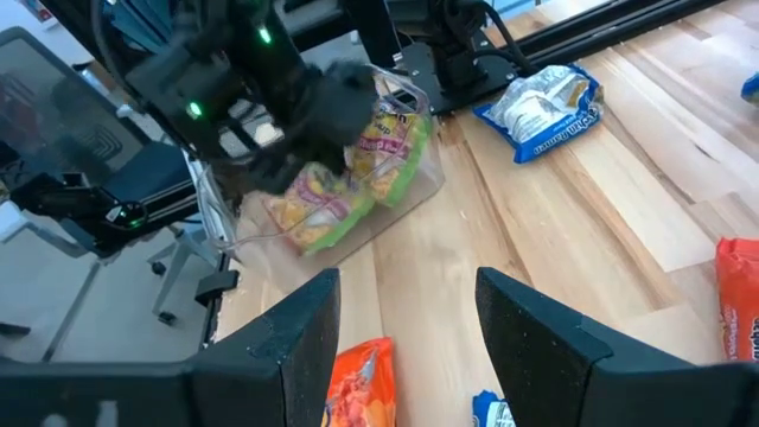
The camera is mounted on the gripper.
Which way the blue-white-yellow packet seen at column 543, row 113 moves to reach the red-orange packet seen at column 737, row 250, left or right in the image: right.
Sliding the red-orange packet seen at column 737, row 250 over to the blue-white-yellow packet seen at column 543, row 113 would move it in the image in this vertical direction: up.
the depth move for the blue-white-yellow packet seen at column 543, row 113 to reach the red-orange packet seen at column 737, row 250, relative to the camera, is closer
